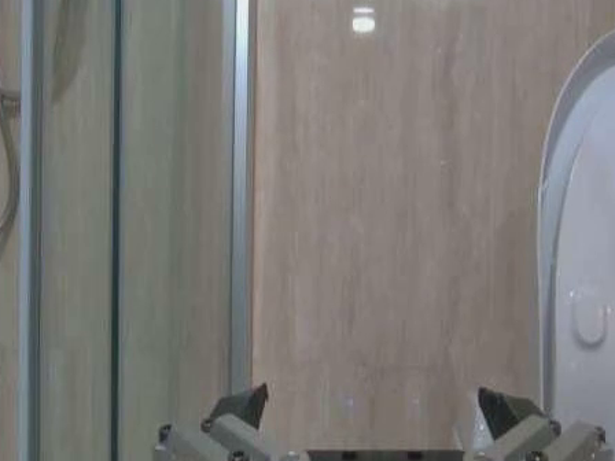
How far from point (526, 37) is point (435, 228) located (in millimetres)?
289

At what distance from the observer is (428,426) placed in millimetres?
665

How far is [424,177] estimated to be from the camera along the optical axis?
71.1 centimetres

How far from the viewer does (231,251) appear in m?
0.70

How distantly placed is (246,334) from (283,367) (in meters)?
0.07

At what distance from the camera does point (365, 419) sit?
0.68m

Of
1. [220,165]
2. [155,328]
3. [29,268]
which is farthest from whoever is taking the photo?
[220,165]

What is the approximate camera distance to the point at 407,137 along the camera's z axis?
72.3 centimetres

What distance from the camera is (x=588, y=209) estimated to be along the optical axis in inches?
16.71

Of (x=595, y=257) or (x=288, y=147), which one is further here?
(x=288, y=147)

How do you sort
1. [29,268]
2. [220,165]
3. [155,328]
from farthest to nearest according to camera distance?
[220,165], [155,328], [29,268]

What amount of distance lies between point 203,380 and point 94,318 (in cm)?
29.9

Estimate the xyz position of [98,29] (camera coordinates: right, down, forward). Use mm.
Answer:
(-175, -126, 397)

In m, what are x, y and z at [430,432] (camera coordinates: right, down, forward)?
(0.191, 0.240, 0.664)

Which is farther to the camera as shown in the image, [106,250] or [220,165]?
[220,165]

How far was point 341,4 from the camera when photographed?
762mm

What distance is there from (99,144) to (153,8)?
0.484 feet

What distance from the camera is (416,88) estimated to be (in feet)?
2.39

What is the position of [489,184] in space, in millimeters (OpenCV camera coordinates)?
(295, -56, 695)

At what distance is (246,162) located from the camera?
727 millimetres

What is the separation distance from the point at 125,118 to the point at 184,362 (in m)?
0.27

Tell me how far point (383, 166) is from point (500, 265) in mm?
224
